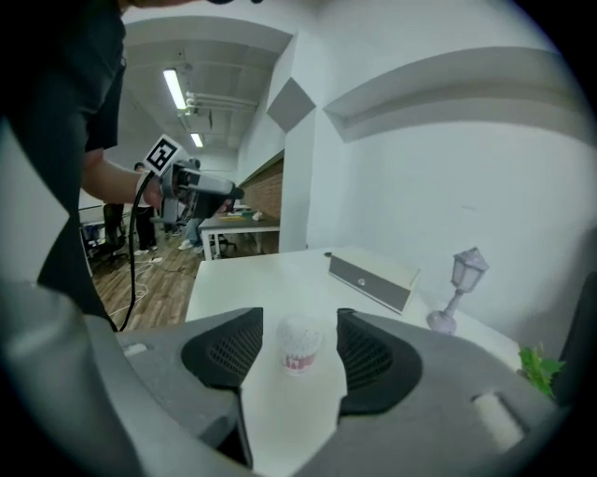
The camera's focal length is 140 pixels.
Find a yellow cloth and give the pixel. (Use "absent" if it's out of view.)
absent

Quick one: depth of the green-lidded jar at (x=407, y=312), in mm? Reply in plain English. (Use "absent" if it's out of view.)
absent

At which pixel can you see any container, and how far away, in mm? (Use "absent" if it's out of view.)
(x=301, y=347), 142 mm

